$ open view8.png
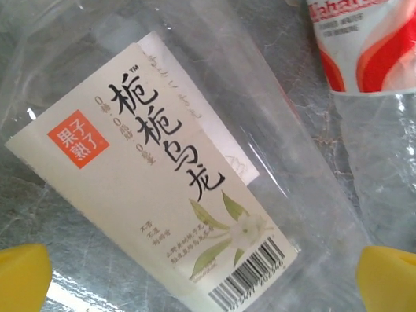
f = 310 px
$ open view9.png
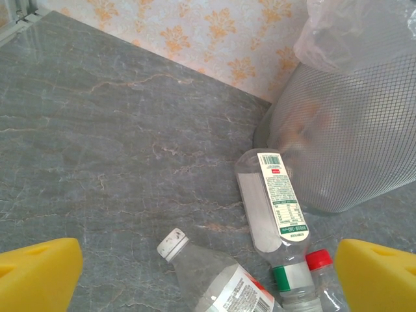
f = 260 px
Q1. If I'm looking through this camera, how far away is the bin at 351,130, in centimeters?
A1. ~28 cm

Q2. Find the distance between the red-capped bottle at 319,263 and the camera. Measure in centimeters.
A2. ~31 cm

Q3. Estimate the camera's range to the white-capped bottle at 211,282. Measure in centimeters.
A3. ~24 cm

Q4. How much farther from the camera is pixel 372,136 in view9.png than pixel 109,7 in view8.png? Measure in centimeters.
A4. 16 cm

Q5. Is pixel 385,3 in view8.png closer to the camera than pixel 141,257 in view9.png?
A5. yep

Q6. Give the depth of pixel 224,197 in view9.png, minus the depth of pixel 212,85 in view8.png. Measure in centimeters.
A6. 23 cm

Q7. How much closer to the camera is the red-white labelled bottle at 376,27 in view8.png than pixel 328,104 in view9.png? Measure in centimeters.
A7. 18 cm

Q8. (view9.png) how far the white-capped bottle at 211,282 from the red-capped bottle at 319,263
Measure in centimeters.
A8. ~15 cm

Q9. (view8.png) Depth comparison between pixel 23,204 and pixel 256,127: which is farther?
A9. pixel 256,127

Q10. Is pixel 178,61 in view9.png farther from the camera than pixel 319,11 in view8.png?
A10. yep

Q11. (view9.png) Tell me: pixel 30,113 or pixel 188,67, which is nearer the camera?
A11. pixel 30,113

